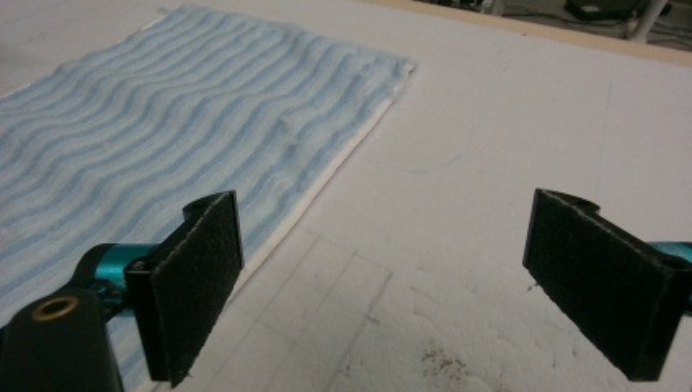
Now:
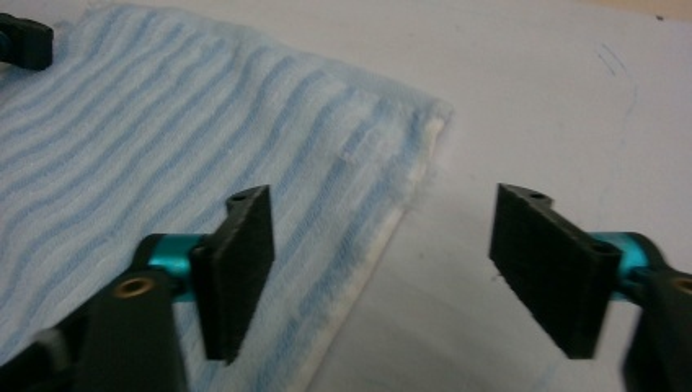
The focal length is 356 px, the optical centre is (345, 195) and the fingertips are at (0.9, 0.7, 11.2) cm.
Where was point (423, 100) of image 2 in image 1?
[401, 58]
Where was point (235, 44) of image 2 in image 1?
[284, 32]
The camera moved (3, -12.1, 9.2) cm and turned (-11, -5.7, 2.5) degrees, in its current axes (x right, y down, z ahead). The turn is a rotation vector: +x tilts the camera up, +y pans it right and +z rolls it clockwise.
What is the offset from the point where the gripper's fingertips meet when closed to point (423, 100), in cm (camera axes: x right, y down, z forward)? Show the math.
In image 1: (401, 58)
Lens distortion: small
Without the rotation = (401, 58) rotated by (11, 5.7, -2.5) degrees = (437, -36)
Disparity in y = -36 - 100 = -136 px
Pixels from centre = -36 - 195 = -231 px
Depth = (focal length · move down - pixels from centre · move ahead) / disparity = (356 · (-12.1) - (-231) · 9.2) / (-136) = (-4307.6 - (-2125.2)) / (-136) = -2182.4 / (-136) = 16.0 cm
Right of the camera = (x - centre x) · depth / focal length = (423 - 345) · 16.0 / 356 = 3.5 cm
Down from the camera = (y - centre y) · depth / focal length = (100 - 195) · 16.0 / 356 = -4.3 cm
Offset = (right, down, depth) - fingertips = (3.5, -4.3, 16.0) - (0.9, 0.7, 11.2) = (2.6, -5.0, 4.8) cm
Between the fingers? no
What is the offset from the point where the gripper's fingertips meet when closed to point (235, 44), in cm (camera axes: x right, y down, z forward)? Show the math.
In image 1: (284, 32)
Lens distortion: small
Without the rotation = (284, 32) rotated by (11, 5.7, -2.5) degrees = (306, -54)
Disparity in y = -54 - 44 = -98 px
Pixels from centre = -54 - 195 = -249 px
Depth = (focal length · move down - pixels from centre · move ahead) / disparity = (356 · (-12.1) - (-249) · 9.2) / (-98) = (-4307.6 - (-2290.8)) / (-98) = -2016.8 / (-98) = 20.6 cm
Right of the camera = (x - centre x) · depth / focal length = (235 - 345) · 20.6 / 356 = -6.4 cm
Down from the camera = (y - centre y) · depth / focal length = (44 - 195) · 20.6 / 356 = -8.7 cm
Offset = (right, down, depth) - fingertips = (-6.4, -8.7, 20.6) - (0.9, 0.7, 11.2) = (-7.3, -9.4, 9.4) cm
Between the fingers? no
